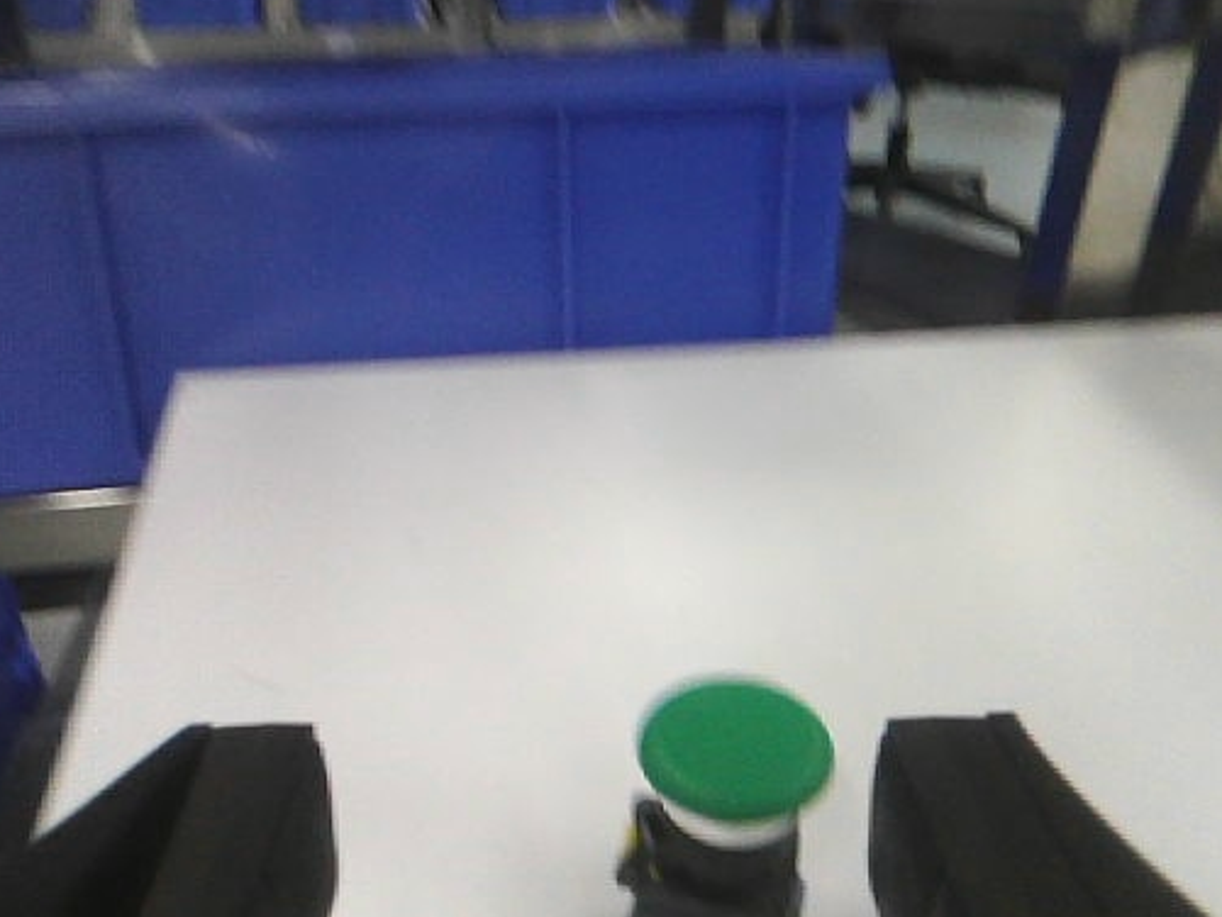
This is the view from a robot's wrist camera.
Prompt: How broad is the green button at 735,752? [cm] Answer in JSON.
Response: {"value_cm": 3.6}

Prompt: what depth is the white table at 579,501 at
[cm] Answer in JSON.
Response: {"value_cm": 43.2}

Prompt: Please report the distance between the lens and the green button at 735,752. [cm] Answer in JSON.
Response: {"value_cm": 21.9}

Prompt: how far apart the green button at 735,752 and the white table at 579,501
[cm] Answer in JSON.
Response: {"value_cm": 22.0}

